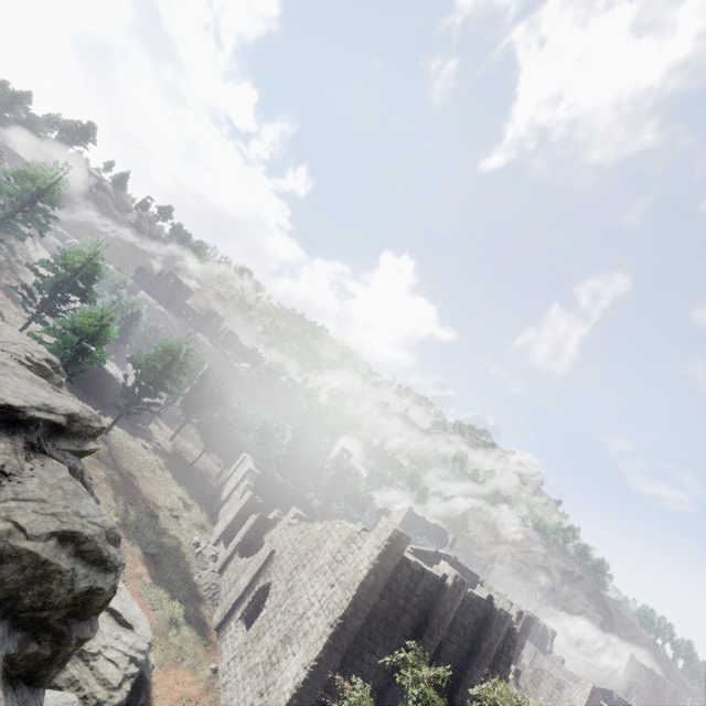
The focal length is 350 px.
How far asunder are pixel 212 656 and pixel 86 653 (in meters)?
10.5

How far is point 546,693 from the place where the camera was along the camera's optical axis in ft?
115

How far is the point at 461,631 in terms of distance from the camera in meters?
19.7

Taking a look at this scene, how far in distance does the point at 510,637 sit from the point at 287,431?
142 feet

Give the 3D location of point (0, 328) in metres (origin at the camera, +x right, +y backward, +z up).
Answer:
(-12.65, -12.67, 0.89)

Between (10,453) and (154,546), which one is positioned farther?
(154,546)

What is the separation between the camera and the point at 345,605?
16641mm

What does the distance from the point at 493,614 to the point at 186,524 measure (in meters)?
25.5

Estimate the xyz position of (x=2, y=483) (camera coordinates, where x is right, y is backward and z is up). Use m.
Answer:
(-5.93, -5.98, -2.21)

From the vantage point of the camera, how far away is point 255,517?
2952 centimetres

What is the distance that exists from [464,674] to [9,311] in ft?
162

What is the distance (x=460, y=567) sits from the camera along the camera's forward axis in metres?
31.6

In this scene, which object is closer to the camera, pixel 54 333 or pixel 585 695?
pixel 54 333

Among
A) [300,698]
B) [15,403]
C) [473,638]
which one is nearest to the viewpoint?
[15,403]

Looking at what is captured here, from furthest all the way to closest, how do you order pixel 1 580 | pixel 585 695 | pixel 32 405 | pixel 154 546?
pixel 585 695, pixel 154 546, pixel 32 405, pixel 1 580

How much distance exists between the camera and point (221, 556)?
29.4 meters

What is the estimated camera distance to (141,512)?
89.0ft

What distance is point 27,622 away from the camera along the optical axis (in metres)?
5.58

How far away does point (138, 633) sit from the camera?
15.3 meters

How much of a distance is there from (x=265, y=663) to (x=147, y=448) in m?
27.8

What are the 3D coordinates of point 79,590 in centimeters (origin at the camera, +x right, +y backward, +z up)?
(-464, -600, -404)

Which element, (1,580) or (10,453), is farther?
(10,453)

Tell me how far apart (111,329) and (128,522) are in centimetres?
1381
